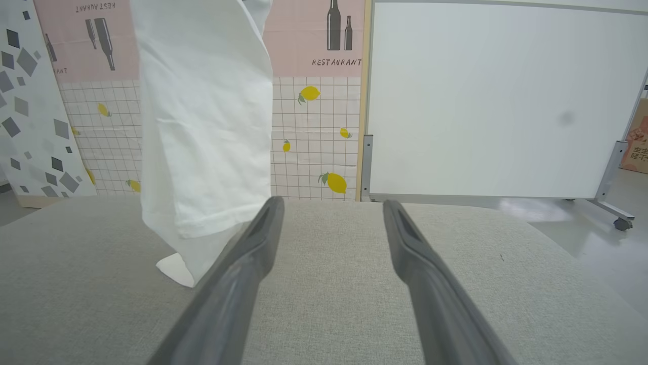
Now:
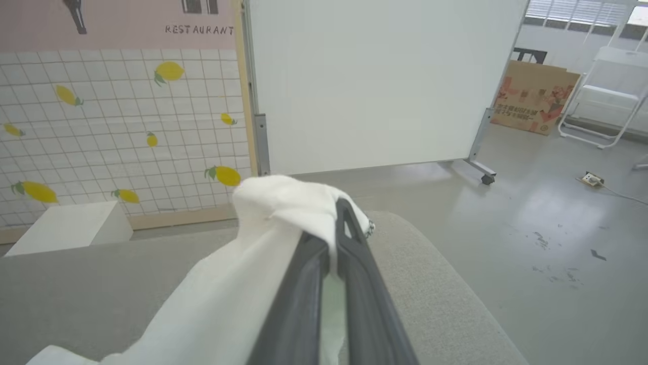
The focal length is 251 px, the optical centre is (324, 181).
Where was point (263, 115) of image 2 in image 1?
[371, 136]
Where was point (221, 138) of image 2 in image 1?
[337, 148]
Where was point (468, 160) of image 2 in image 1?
[594, 201]
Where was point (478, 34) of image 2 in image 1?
[600, 62]
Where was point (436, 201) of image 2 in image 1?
[554, 240]
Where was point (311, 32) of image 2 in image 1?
[422, 65]
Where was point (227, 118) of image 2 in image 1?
[345, 132]
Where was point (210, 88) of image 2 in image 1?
[336, 107]
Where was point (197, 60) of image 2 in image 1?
[330, 85]
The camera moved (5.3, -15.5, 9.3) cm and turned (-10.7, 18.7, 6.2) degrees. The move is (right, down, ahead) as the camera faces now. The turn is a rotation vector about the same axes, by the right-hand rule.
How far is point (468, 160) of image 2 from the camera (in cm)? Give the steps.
Match in image 1: (594, 201)
Lens distortion: too large to triangulate
Estimated depth ≈ 138.2 cm
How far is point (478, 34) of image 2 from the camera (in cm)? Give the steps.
Match in image 1: (600, 62)
Lens distortion: too large to triangulate
Estimated depth ≈ 101.8 cm
